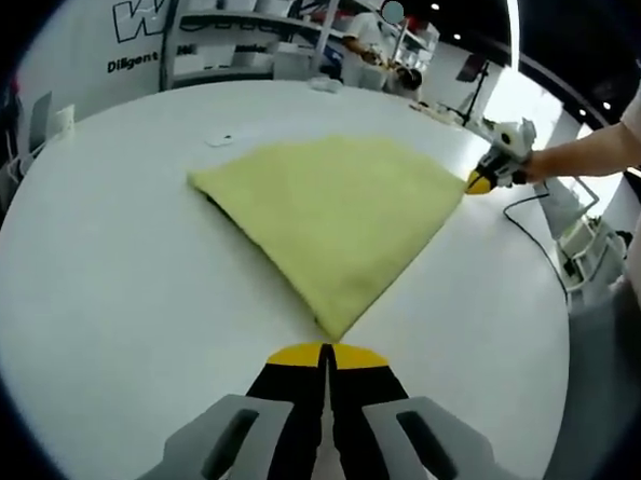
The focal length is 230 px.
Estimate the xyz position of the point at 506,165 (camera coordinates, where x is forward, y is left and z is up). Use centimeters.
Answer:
(30.4, -34.2, 13.9)

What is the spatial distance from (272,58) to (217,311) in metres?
2.340

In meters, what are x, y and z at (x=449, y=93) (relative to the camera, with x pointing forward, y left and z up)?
(3.610, -2.731, 3.181)

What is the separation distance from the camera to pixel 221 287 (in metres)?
0.143

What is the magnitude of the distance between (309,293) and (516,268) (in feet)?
0.987

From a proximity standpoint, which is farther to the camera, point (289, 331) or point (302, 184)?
point (302, 184)

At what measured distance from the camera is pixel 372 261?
18.4 centimetres

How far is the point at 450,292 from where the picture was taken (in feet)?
0.597

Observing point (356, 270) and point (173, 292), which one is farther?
point (356, 270)

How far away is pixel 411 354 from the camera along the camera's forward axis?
135 millimetres

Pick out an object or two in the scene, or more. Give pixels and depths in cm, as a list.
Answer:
- yellow garment [332,220]: 20.8 cm

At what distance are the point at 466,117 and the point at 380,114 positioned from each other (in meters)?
1.650

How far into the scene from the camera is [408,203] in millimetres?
265

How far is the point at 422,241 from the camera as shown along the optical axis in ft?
0.730

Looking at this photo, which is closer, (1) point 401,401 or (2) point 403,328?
(1) point 401,401

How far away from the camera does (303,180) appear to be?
244mm

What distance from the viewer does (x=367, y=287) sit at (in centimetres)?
16.6

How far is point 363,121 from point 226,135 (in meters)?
0.361
